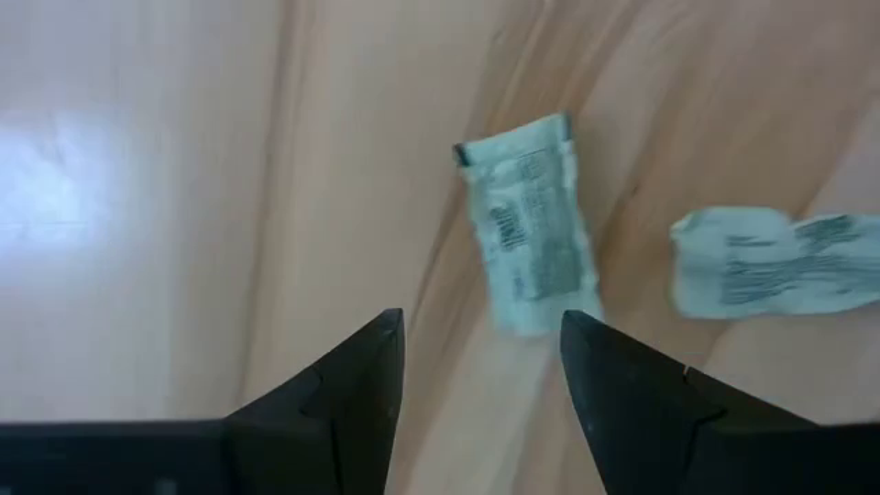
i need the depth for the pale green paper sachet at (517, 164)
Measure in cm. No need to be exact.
11 centimetres
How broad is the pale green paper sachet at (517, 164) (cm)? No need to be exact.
3 centimetres
